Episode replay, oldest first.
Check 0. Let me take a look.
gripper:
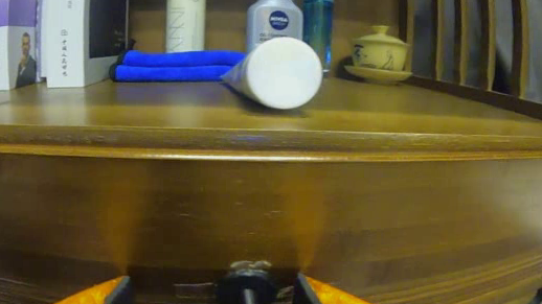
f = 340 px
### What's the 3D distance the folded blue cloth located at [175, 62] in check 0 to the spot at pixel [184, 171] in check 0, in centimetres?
20.9 cm

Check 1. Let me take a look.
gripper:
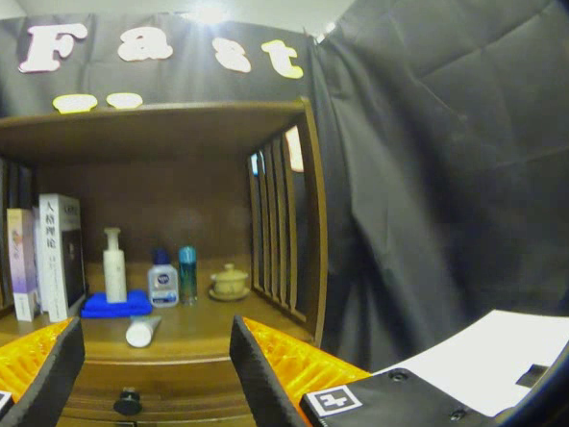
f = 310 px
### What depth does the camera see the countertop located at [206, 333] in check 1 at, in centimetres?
46.5 cm

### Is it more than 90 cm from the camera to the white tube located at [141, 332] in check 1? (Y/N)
N

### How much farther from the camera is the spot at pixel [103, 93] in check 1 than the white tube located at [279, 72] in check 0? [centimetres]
90.4 cm

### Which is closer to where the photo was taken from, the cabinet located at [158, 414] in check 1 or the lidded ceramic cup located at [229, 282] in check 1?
the cabinet

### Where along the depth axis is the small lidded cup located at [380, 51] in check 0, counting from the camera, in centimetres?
38.6 cm

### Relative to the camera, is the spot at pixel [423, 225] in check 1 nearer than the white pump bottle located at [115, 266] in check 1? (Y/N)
N

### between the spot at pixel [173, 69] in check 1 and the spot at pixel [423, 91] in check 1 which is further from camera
the spot at pixel [173, 69] in check 1

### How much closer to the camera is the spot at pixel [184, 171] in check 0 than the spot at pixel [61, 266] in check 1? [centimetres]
30.7 cm

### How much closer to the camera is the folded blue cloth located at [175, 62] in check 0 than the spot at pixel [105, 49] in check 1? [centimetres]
80.8 cm

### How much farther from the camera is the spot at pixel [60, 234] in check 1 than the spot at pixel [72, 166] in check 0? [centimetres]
31.8 cm

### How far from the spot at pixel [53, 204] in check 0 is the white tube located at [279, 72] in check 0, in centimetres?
12.0 cm

